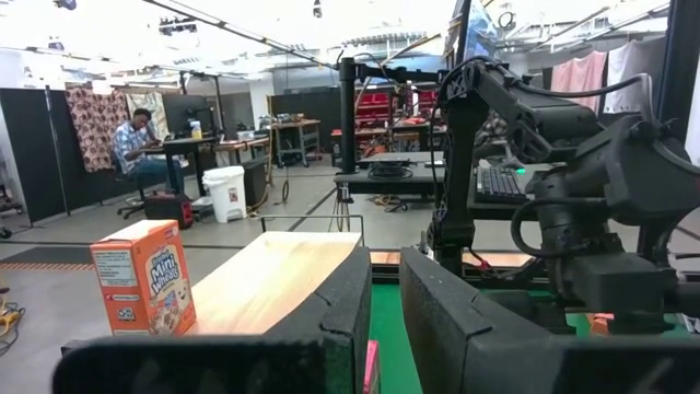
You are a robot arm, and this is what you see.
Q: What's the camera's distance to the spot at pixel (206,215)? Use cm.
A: 416.7
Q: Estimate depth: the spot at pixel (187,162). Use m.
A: 4.462
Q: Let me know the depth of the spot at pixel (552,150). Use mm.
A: 318
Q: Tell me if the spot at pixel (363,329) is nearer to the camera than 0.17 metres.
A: Yes
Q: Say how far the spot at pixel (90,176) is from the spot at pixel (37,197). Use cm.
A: 69.3
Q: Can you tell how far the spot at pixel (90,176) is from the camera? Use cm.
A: 490.8
